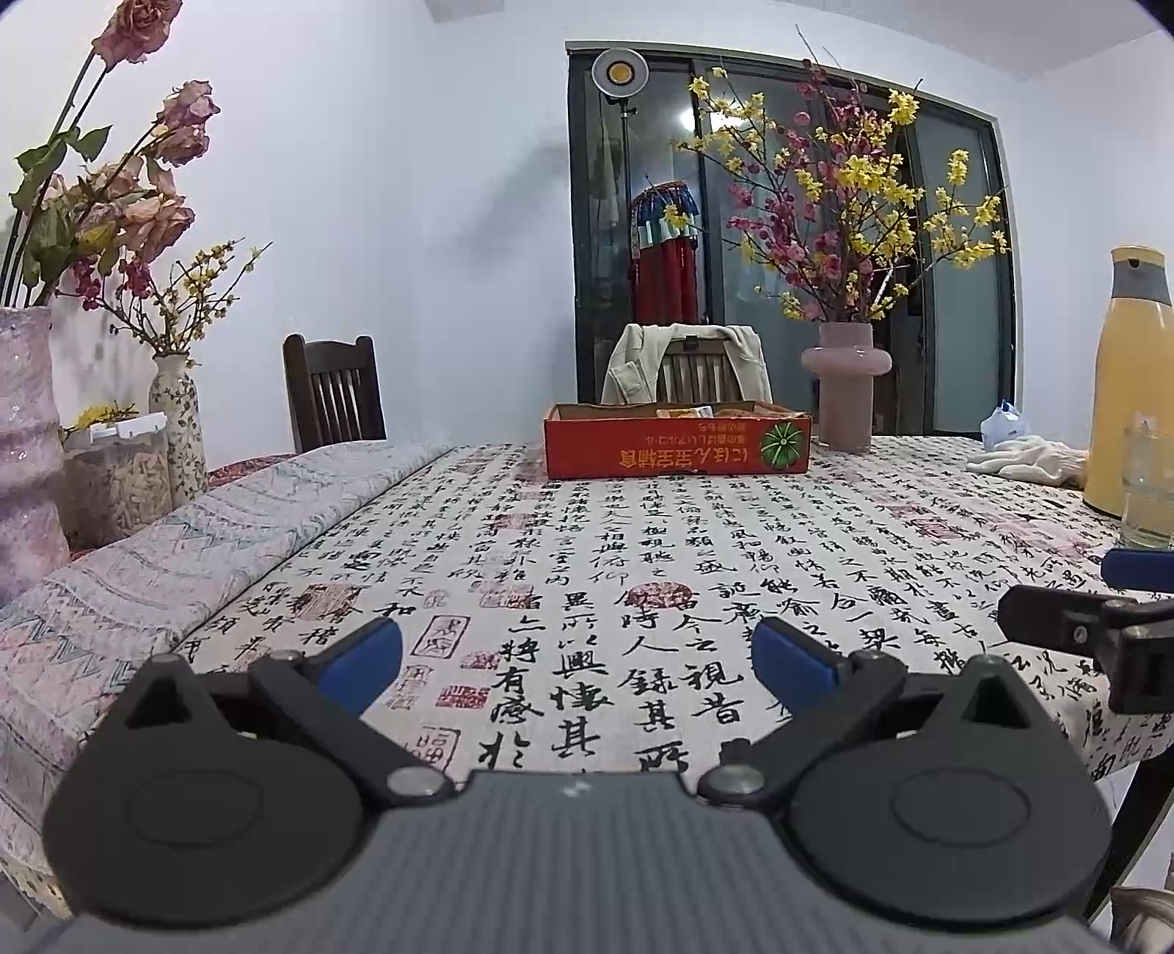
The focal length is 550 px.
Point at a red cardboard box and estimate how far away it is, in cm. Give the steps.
Pixel: (588, 439)
Opposite edges: (545, 442), (810, 438)
Size in the image = √((810 - 545)² + (442 - 438)²) = 265 px
Real size ≈ 32.0 cm
Depth = focal length × real size / size in the image = 550 × 32.0 / 265 = 66.4 cm
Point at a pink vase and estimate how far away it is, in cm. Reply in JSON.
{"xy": [845, 362], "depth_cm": 72.8}
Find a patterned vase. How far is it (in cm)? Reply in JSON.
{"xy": [173, 389], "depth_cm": 50.9}
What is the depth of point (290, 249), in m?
0.97
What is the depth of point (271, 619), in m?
0.29
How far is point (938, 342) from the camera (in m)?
2.19
